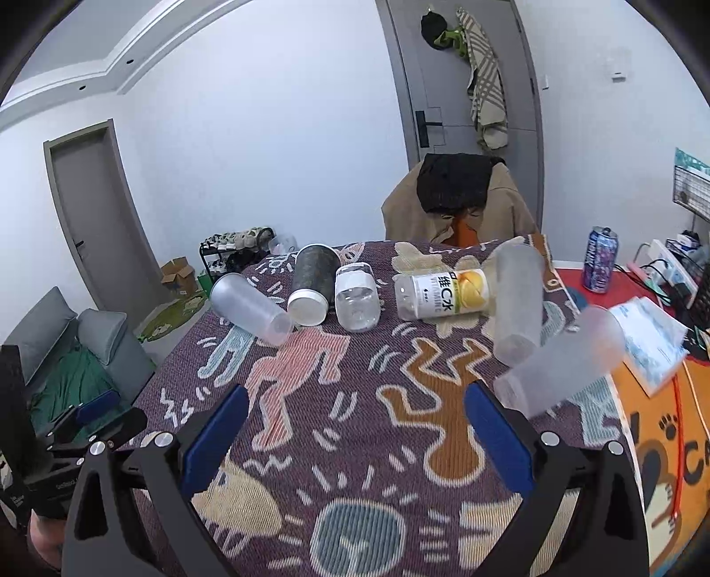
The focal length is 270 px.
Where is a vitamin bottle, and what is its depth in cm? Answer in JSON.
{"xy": [443, 295], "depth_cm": 35.2}
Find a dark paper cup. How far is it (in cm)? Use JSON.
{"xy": [312, 284], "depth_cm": 41.1}
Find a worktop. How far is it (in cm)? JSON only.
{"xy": [310, 444], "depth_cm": 25.8}
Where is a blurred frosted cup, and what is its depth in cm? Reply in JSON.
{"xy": [561, 362], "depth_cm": 20.8}
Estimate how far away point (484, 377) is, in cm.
28.4
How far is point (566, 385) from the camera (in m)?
0.20
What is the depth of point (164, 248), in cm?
228.9
